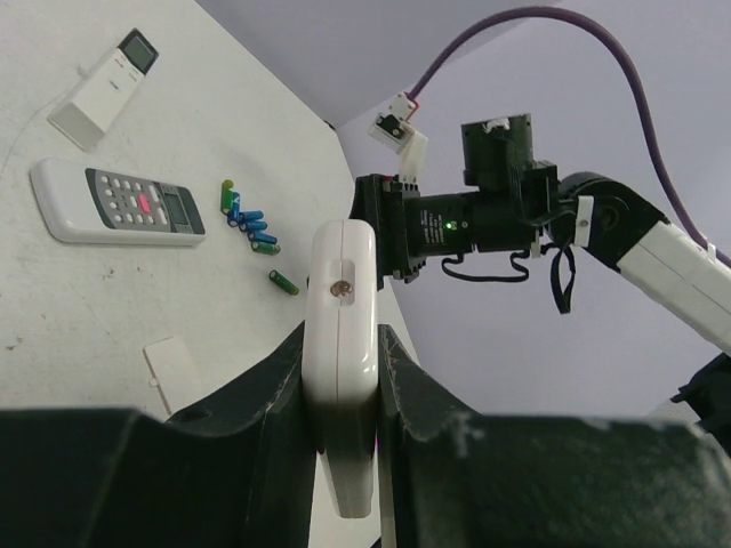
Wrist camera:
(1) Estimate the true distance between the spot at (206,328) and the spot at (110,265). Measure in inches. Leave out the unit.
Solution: 3.5
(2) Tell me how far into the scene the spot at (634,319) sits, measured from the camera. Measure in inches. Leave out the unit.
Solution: 29.3
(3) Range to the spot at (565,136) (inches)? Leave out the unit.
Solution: 32.4
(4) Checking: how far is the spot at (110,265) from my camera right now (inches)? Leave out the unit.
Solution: 11.8
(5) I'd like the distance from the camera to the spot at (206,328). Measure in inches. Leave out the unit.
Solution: 14.2
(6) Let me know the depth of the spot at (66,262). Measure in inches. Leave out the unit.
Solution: 10.7
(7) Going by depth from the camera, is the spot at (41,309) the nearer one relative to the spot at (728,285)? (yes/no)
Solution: Yes
